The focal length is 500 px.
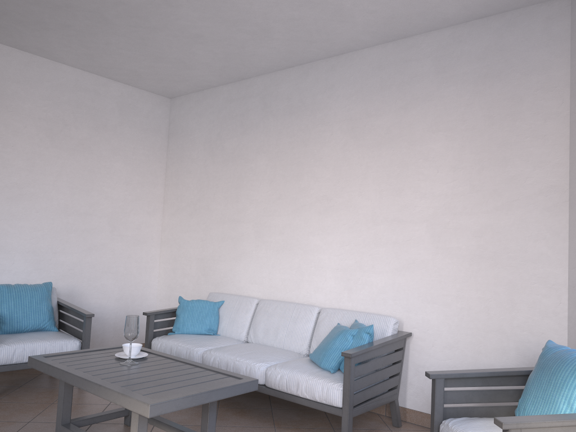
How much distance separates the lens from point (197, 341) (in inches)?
163

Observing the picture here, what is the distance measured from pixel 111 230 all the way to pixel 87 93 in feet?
4.67

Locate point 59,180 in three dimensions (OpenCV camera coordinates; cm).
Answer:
(-221, -34, 483)

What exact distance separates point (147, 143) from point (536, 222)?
406cm

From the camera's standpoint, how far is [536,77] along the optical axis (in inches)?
128

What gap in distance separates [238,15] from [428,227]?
82.3 inches

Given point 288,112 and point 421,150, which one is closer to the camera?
point 421,150

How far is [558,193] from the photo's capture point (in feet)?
10.2

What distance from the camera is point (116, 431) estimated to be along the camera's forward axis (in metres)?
3.15

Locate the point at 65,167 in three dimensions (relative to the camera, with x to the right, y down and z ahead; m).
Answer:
(-2.17, -0.48, 4.87)

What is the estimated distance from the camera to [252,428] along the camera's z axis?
3325 millimetres

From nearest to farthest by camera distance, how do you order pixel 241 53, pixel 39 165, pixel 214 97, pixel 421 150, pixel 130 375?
pixel 130 375 → pixel 421 150 → pixel 241 53 → pixel 39 165 → pixel 214 97

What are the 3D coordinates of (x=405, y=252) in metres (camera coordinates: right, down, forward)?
(0.88, 0.27, 3.74)

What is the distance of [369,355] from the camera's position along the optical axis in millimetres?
3195

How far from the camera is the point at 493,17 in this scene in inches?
137

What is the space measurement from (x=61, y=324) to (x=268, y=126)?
104 inches

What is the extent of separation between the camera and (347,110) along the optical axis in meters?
4.20

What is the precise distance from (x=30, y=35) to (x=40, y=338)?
2.52m

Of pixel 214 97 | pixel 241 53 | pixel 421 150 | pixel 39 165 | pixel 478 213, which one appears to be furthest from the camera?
pixel 214 97

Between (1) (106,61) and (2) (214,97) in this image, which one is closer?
(1) (106,61)

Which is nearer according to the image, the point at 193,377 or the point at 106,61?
the point at 193,377

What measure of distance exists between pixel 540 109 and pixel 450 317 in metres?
1.50

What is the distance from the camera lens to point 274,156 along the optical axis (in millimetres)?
4684
